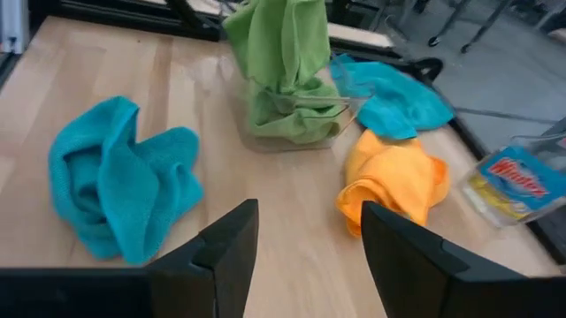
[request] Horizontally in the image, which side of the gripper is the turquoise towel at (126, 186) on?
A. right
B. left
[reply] B.
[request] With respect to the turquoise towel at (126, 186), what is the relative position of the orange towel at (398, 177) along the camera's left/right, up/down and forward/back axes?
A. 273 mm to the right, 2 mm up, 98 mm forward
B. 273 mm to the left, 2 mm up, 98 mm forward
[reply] A.
